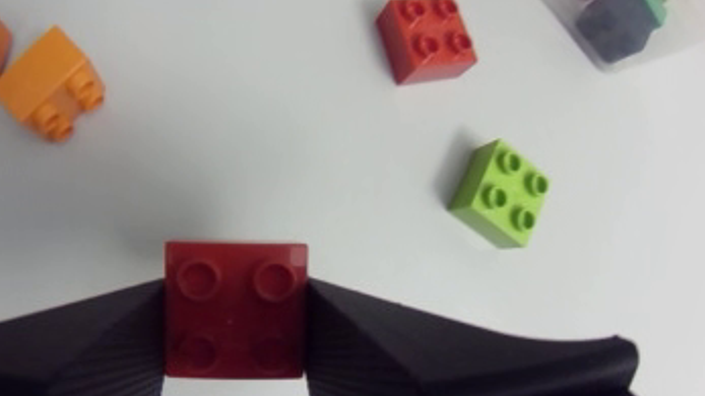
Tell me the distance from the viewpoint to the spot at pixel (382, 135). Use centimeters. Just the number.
18.4
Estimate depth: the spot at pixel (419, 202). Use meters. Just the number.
0.184
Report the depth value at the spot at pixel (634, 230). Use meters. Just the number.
0.223
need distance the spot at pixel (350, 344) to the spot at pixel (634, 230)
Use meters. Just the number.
0.222
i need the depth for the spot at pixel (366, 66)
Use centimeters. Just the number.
18.6
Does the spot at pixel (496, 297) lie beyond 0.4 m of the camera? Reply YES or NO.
NO
